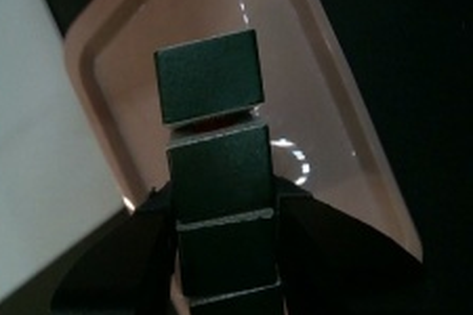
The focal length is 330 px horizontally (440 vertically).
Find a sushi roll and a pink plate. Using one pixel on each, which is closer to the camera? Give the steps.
Sushi roll: pixel (211, 80), depth: about 10.4 cm
Pink plate: pixel (335, 118), depth: about 22.5 cm
Comparison: 10.4 < 22.5
Closer: sushi roll
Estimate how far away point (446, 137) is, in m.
0.217
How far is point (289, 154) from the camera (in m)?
0.230
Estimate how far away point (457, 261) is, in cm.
22.1
